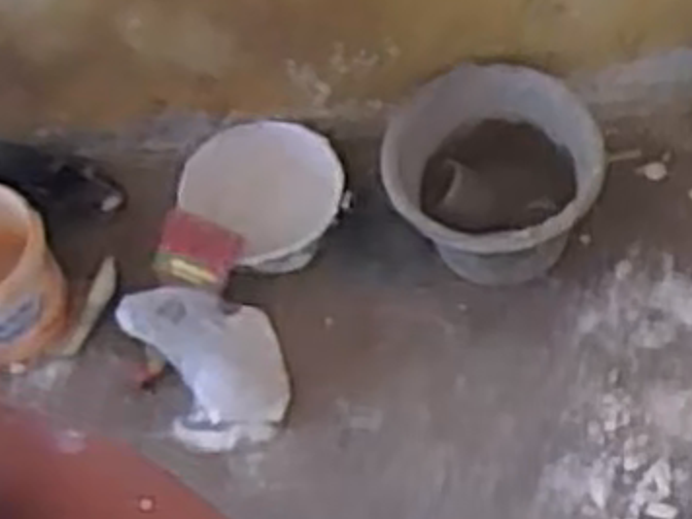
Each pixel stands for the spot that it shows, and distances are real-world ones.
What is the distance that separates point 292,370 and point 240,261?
0.467 feet

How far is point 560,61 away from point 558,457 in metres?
0.473

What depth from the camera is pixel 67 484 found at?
462 millimetres

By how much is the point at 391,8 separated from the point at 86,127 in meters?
0.413

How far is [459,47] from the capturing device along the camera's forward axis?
5.233 feet

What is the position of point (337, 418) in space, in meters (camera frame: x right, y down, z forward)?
(-0.008, 0.187, 1.605)

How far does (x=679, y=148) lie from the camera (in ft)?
5.882

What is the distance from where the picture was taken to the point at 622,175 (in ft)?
5.611

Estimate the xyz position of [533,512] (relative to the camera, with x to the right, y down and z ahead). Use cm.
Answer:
(21.2, 28.9, 152.4)

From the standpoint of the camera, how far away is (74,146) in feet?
5.719

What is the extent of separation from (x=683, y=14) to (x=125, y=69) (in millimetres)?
649

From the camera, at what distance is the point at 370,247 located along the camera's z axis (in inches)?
67.06

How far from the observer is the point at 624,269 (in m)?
1.667

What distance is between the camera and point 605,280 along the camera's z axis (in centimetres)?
165.4

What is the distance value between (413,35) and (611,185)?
12.90 inches

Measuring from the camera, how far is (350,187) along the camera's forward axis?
5.676 ft

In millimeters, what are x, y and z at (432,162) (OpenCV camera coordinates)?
(106, -118, 1645)

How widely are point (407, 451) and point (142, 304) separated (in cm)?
33.9
